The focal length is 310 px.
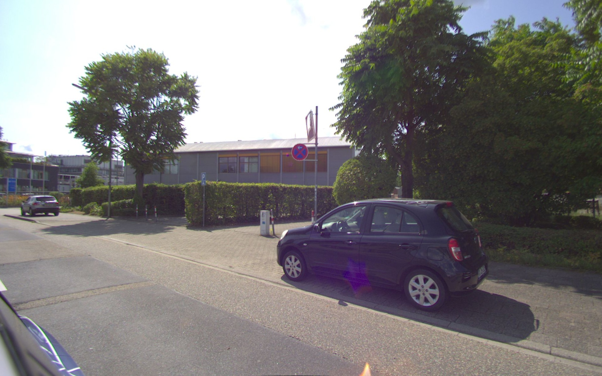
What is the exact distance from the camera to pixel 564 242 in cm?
692

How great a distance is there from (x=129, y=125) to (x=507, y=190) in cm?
2235

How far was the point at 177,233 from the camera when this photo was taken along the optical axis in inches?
573

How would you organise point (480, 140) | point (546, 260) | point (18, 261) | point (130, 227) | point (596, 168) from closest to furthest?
point (546, 260), point (596, 168), point (18, 261), point (480, 140), point (130, 227)

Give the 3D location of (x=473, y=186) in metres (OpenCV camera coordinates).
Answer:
(5.39, 0.00, 9.50)

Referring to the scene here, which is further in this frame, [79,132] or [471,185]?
[79,132]

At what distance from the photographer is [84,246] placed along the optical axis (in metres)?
11.0

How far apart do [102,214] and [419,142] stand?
22.5 m

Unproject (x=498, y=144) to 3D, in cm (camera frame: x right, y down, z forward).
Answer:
(597, -122, 924)

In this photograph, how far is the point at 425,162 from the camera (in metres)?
13.1

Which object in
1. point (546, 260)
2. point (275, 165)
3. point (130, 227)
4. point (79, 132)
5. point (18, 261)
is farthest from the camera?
point (275, 165)

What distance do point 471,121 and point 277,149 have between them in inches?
1137

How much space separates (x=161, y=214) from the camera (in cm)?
2395

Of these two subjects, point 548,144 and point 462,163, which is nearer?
point 548,144

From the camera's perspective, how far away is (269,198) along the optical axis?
18.7 m

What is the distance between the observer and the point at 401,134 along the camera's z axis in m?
11.2

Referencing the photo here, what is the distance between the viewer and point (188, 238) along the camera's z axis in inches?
504

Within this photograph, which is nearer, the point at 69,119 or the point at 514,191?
the point at 514,191

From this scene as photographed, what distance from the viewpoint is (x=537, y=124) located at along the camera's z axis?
828 cm

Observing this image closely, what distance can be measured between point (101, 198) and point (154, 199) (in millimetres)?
8460

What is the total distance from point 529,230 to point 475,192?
180cm

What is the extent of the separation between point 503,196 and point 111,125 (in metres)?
21.6

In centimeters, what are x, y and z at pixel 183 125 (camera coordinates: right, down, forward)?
(-997, -527, 2755)
